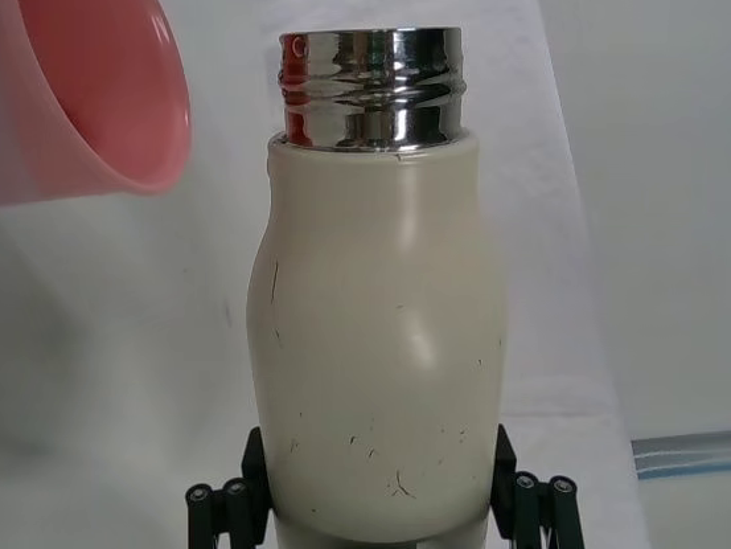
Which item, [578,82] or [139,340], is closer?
[139,340]

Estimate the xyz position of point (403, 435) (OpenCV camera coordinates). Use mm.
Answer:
(9, 39, 127)

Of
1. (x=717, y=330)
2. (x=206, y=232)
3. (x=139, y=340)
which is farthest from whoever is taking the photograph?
(x=717, y=330)

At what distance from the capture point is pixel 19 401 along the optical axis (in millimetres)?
178

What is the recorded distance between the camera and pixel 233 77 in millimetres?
450

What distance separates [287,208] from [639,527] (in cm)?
55.1

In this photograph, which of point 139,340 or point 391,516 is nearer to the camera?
point 391,516

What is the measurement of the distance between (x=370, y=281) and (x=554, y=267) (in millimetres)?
468

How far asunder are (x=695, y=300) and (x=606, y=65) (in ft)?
1.107

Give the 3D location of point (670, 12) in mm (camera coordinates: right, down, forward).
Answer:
(386, -332, 658)

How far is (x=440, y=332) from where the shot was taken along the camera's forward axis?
0.395 ft

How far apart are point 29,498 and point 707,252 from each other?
783 mm

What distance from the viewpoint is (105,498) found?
0.211 metres

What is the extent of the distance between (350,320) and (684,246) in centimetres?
72.9

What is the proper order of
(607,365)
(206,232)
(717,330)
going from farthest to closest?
1. (717,330)
2. (607,365)
3. (206,232)

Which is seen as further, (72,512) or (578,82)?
(578,82)

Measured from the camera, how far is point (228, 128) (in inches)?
16.55

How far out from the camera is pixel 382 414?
12.4 centimetres

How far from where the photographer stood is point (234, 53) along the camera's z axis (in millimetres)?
464

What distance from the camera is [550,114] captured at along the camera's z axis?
561 millimetres

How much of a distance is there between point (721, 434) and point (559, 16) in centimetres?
59.8

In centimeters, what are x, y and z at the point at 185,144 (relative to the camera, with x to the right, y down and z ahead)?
(-5.2, -3.7, 14.8)

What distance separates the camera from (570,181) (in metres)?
0.552
